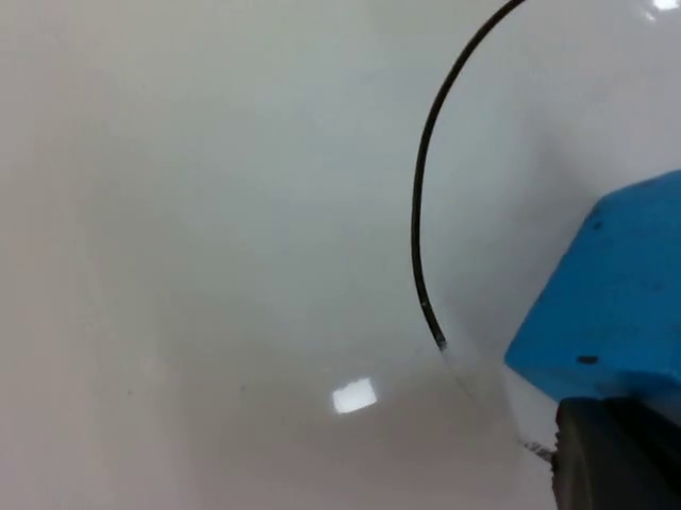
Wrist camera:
Question: What's the distance to pixel x=478, y=364 from the camera position (m)? Number only.
Answer: 0.149

Question: Tell me how far it is between pixel x=79, y=86 and pixel x=478, y=364. In m, please. Number only.
Answer: 0.105

Question: does pixel x=331, y=250 sit further than 0.067 m away from the lens
Answer: Yes.

